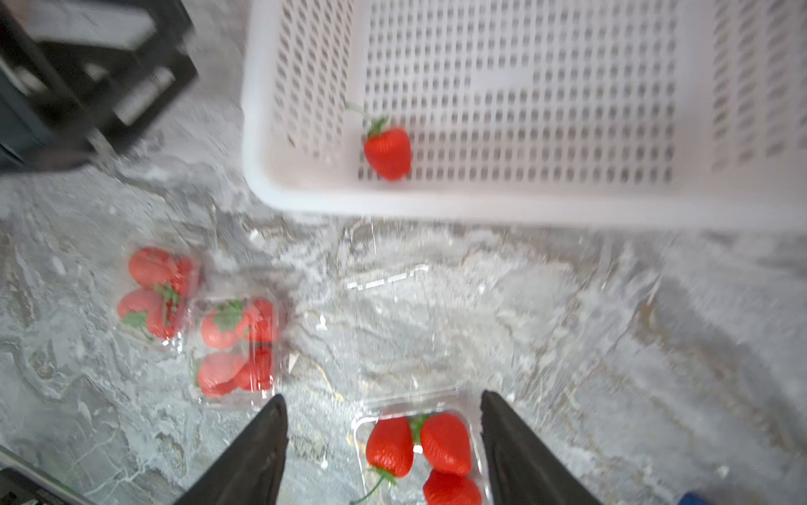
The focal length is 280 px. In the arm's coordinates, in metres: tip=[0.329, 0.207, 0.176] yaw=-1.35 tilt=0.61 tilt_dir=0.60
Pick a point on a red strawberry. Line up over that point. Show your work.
Red strawberry: at (444, 434)
Spot straight below the gripper: (435, 328)
Offset right in the picture ≈ 0.008 m
Offset up in the picture ≈ -0.074 m
Picture right, in the arm's axes = (cos(yaw), sin(yaw)) = (cos(-1.35), sin(-1.35)) = (0.219, -0.976)
Picture up, in the arm's axes = (-sin(yaw), cos(yaw)) = (0.976, 0.219)
Move = offset right × picture right + offset up × picture up = 0.008 × (0.219, -0.976) + (-0.074) × (0.976, 0.219) = (-0.070, -0.024) m
New position = tip + move = (0.329, 0.207) + (-0.070, -0.024) = (0.259, 0.183) m
Distance to move = √((-0.070)² + (-0.024)²) = 0.074 m
Lined up already (within 0.02 m)? 0.074 ≥ 0.02, so no
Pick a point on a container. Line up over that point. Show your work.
Container: at (455, 400)
Spot straight below the gripper: (435, 328)
Offset right in the picture ≈ 0.017 m
Offset up in the picture ≈ -0.057 m
Picture right, in the arm's axes = (cos(yaw), sin(yaw)) = (cos(-1.35), sin(-1.35)) = (0.219, -0.976)
Picture up, in the arm's axes = (-sin(yaw), cos(yaw)) = (0.976, 0.219)
Move = offset right × picture right + offset up × picture up = 0.017 × (0.219, -0.976) + (-0.057) × (0.976, 0.219) = (-0.052, -0.029) m
New position = tip + move = (0.329, 0.207) + (-0.052, -0.029) = (0.277, 0.178) m
Distance to move = √((-0.052)² + (-0.029)²) = 0.060 m
Lined up already (within 0.02 m)? 0.060 ≥ 0.02, so no
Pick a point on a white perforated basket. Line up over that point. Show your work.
White perforated basket: at (573, 111)
Spot straight below the gripper: (435, 328)
Offset right in the picture ≈ 0.119 m
Offset up in the picture ≈ 0.176 m
Picture right, in the arm's axes = (cos(yaw), sin(yaw)) = (cos(-1.35), sin(-1.35)) = (0.219, -0.976)
Picture up, in the arm's axes = (-sin(yaw), cos(yaw)) = (0.976, 0.219)
Move = offset right × picture right + offset up × picture up = 0.119 × (0.219, -0.976) + 0.176 × (0.976, 0.219) = (0.198, -0.078) m
New position = tip + move = (0.329, 0.207) + (0.198, -0.078) = (0.527, 0.129) m
Distance to move = √(0.198² + (-0.078)²) = 0.213 m
Lined up already (within 0.02 m)? 0.213 ≥ 0.02, so no
